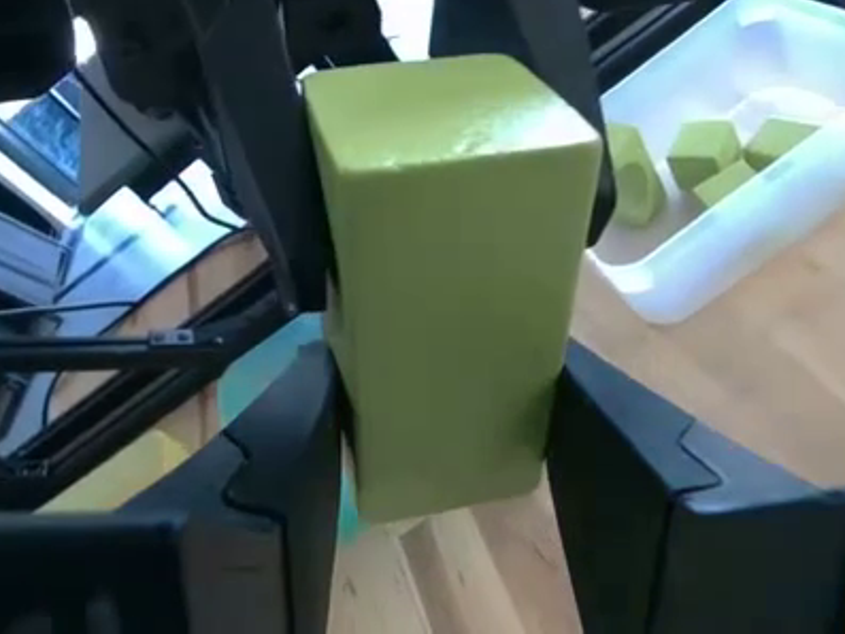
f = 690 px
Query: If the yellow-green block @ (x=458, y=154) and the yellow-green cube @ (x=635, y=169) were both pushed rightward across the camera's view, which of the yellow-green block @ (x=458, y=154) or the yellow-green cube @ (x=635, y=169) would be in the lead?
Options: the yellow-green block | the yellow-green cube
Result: the yellow-green cube
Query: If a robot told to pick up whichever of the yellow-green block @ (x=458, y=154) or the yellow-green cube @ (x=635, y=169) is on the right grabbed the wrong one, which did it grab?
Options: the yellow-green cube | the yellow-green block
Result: the yellow-green block
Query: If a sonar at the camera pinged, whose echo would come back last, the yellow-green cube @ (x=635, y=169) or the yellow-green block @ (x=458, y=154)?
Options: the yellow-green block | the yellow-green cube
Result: the yellow-green cube
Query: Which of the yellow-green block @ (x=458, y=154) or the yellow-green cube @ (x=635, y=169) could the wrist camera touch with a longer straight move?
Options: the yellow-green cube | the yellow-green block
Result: the yellow-green cube
